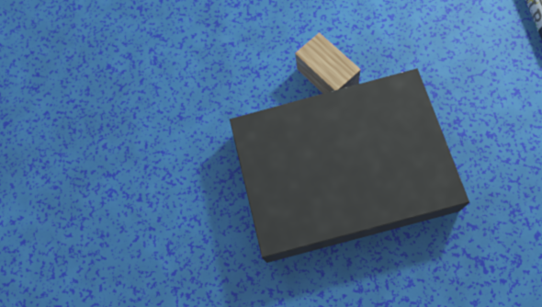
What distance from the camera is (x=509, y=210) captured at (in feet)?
1.293

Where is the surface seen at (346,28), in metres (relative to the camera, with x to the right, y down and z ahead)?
(0.070, -0.115, 0.464)

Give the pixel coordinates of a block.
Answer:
(326, 65)

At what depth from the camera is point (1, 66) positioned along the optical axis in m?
0.492

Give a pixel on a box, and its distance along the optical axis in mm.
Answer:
(345, 165), 387 mm

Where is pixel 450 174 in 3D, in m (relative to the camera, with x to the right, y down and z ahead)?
(0.136, 0.016, 0.376)

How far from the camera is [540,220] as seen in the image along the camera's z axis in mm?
389

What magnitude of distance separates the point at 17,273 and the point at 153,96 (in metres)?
0.190

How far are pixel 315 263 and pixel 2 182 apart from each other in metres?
0.288

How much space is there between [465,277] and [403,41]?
211 mm

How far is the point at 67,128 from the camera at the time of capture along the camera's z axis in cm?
46.2

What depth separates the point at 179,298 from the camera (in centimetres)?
40.1

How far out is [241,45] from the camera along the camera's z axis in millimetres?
470

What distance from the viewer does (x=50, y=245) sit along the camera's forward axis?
1.401ft

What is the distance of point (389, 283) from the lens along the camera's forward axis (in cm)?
38.6
